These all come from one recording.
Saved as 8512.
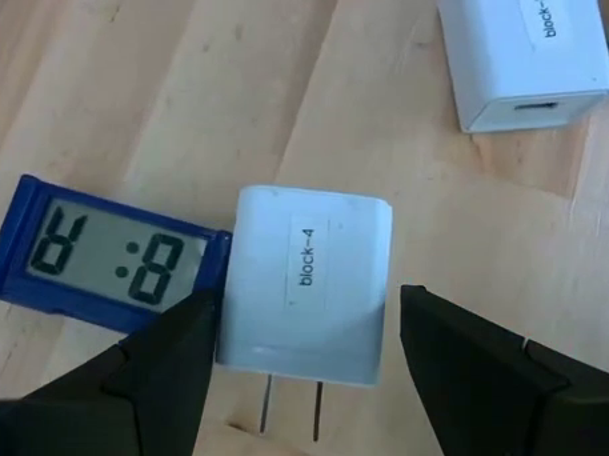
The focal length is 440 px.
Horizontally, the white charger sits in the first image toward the right.
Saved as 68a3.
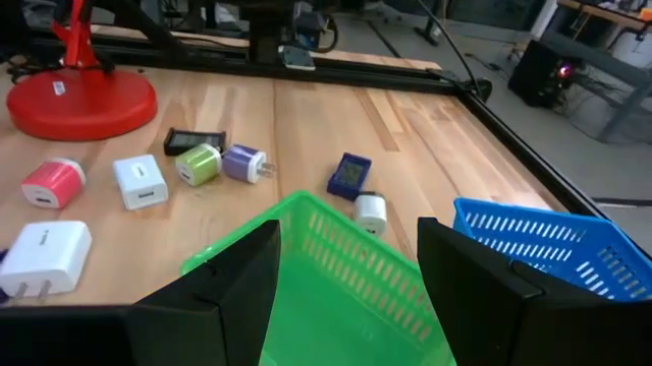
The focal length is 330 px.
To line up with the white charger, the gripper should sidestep left.
